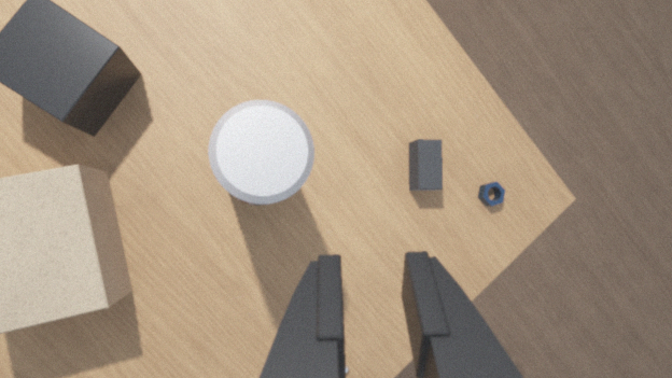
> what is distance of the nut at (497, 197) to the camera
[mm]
382 mm.
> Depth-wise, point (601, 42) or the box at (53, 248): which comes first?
The box at (53, 248).
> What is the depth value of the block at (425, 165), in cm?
35.0 cm.
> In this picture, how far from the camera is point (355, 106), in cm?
36.5 cm.
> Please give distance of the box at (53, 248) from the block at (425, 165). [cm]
26.5 cm.
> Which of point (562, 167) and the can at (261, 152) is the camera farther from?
Point (562, 167).
